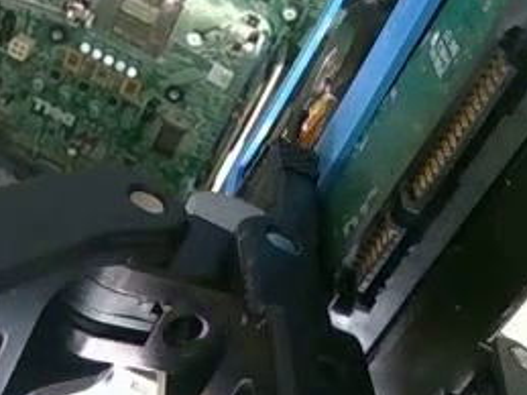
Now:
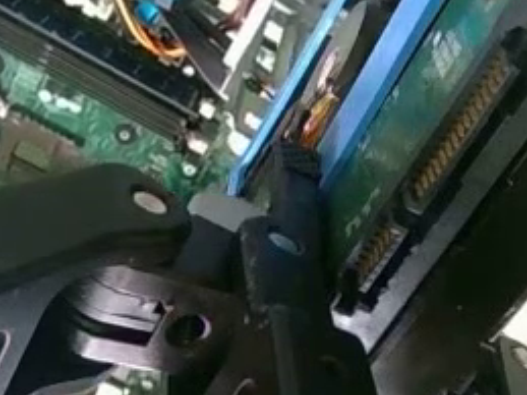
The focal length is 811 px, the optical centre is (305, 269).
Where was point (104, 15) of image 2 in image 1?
out of view
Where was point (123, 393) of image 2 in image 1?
hidden
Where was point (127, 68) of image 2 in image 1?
out of view
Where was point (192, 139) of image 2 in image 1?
out of view
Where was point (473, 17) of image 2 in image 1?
moved
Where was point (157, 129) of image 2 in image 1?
out of view
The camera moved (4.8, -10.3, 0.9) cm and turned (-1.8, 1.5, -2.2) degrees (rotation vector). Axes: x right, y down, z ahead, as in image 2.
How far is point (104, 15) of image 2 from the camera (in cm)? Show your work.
Same point in image 1: out of view, so can't triangulate
Estimated depth ≈ 37.4 cm
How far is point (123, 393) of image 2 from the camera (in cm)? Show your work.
Same point in image 1: hidden, so can't triangulate
Estimated depth ≈ 52.8 cm
